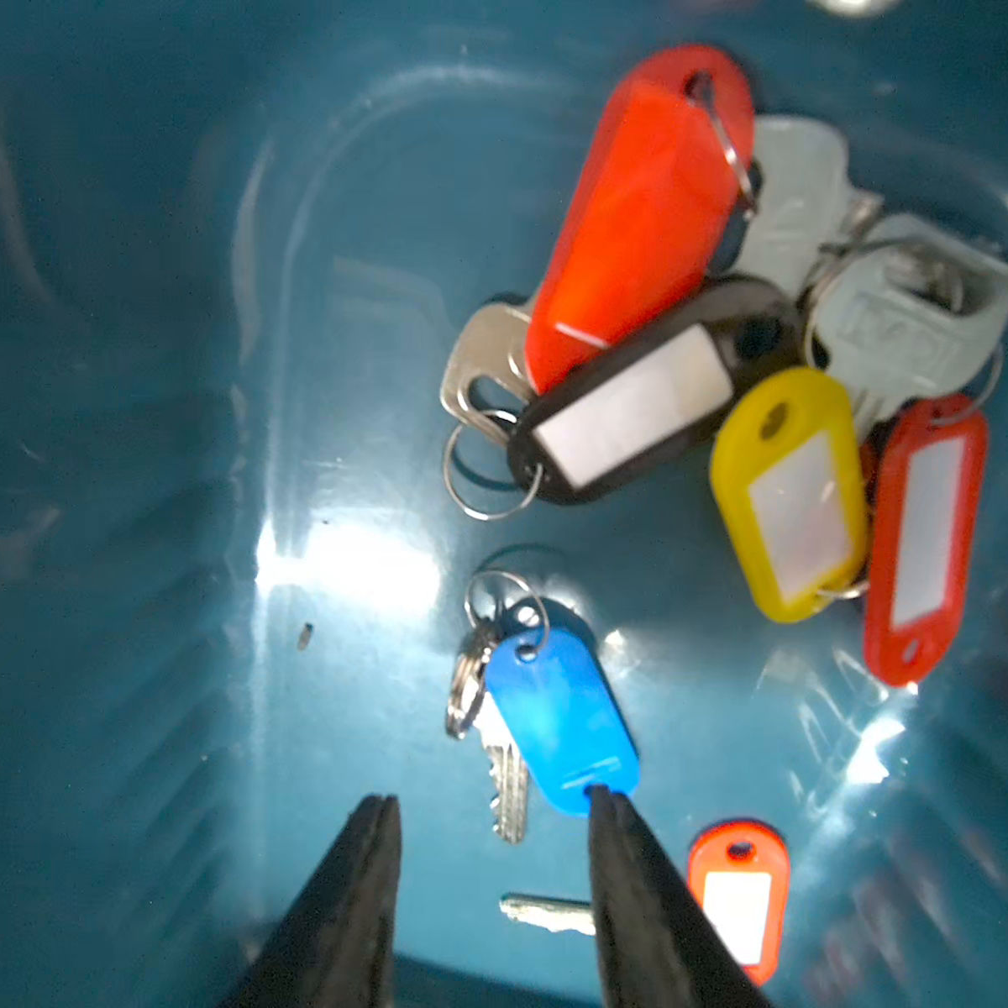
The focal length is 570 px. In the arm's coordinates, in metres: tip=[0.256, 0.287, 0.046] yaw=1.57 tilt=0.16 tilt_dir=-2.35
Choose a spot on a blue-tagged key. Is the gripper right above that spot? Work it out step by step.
Blue-tagged key: at (561, 721)
Spot straight below the gripper: (513, 725)
Offset right in the image ≈ 0.009 m
Offset up in the image ≈ 0.002 m
Image right, in the arm's axes = (cos(yaw), sin(yaw)) = (cos(1.57), sin(1.57)) = (0.001, 1.000)
Image up, in the arm's axes = (-sin(yaw), cos(yaw)) = (-1.000, 0.001)
Move = offset right * image right + offset up * image up = 0.009 * (0.001, 1.000) + 0.002 * (-1.000, 0.001) = (-0.002, 0.009) m
New position = tip + move = (0.256, 0.287) + (-0.002, 0.009) = (0.254, 0.296) m
Length of the move = sqrt((-0.002)^2 + 0.009^2) = 0.009 m
Lined up (within 0.02 m)? 0.009 < 0.02, so yes
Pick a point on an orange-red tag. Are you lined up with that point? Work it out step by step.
Orange-red tag: at (740, 900)
Spot straight below the gripper: (513, 725)
Offset right in the image ≈ 0.052 m
Offset up in the image ≈ -0.044 m
Image right, in the arm's axes = (cos(yaw), sin(yaw)) = (cos(1.57), sin(1.57)) = (0.001, 1.000)
Image up, in the arm's axes = (-sin(yaw), cos(yaw)) = (-1.000, 0.001)
Move = offset right * image right + offset up * image up = 0.052 * (0.001, 1.000) + (-0.044) * (-1.000, 0.001) = (0.044, 0.052) m
New position = tip + move = (0.256, 0.287) + (0.044, 0.052) = (0.300, 0.339) m
Length of the move = sqrt(0.044^2 + 0.052^2) = 0.068 m
Lined up (within 0.02 m)? 0.068 >= 0.02, so no
